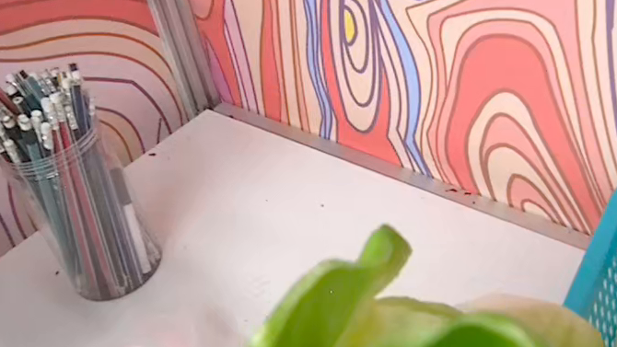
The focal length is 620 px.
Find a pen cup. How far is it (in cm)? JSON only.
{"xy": [70, 184], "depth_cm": 50.5}
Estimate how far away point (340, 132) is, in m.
0.733
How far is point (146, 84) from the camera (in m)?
0.780
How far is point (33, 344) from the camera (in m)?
0.549
